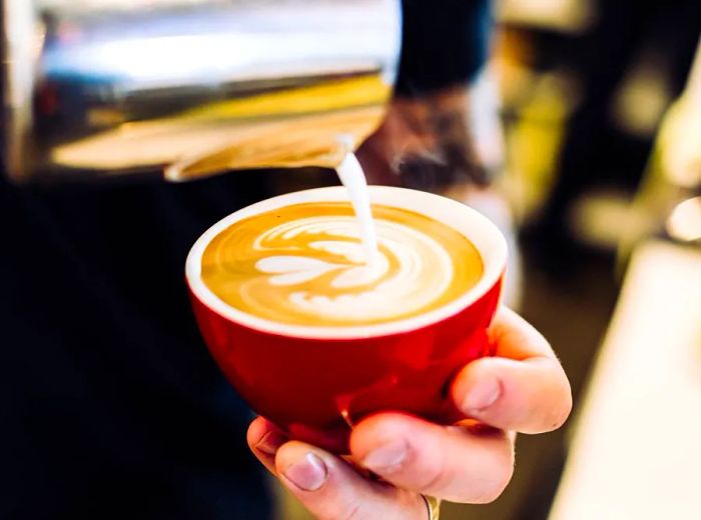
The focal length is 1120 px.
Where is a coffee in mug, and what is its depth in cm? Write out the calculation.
Location: (337, 266)
Edge pixels: (201, 266), (482, 266)
Size in the image = 482 - 201 = 281 px
Actual size ≈ 9.2 cm
Depth = focal length * actual size / size in the image = 1120 * 9.2 / 281 = 36.7 cm
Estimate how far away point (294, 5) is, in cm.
29.8
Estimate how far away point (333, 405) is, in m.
0.331
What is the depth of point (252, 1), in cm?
29.6
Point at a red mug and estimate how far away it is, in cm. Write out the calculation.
Location: (354, 354)
Edge pixels: (221, 369), (498, 300)
Size in the image = sqrt((498 - 221)^2 + (369 - 300)^2) = 285 px
Actual size ≈ 8.4 cm
Depth = focal length * actual size / size in the image = 1120 * 8.4 / 285 = 33.0 cm
